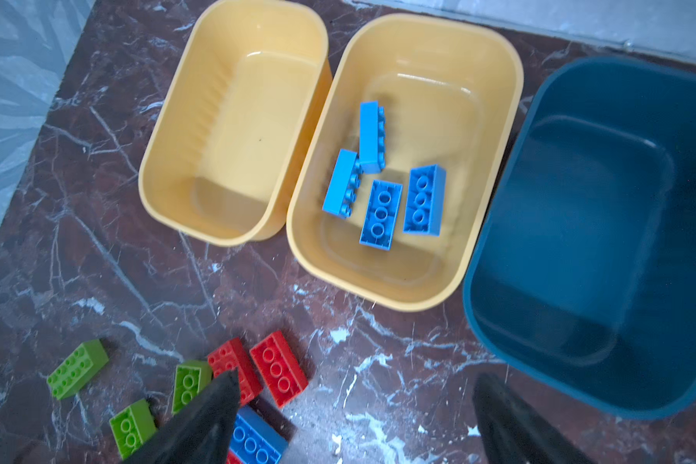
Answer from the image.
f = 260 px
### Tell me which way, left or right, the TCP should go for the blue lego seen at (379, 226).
Right, I think.

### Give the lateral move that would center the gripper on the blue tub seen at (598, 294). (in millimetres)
Something like 234 mm right.

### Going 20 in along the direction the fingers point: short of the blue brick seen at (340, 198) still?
No.

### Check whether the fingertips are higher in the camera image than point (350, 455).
Yes.

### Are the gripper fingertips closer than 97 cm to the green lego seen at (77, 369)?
Yes.

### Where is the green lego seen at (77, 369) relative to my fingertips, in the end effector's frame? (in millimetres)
Move the gripper 336 mm left, 197 mm down and 159 mm forward.

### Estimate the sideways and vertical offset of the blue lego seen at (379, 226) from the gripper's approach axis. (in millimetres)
To center the blue lego seen at (379, 226) on the tool axis, the gripper moves 30 mm right and 28 mm down.

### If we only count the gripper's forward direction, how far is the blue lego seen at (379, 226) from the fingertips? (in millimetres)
Approximately 183 mm.

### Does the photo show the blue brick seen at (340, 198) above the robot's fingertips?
Yes.

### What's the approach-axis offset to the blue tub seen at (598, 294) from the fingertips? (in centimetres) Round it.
Looks like 13 cm.

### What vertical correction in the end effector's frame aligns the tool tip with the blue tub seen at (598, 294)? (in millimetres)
The TCP, moving up or down in the end effector's frame to center on the blue tub seen at (598, 294), needs to go 70 mm down.

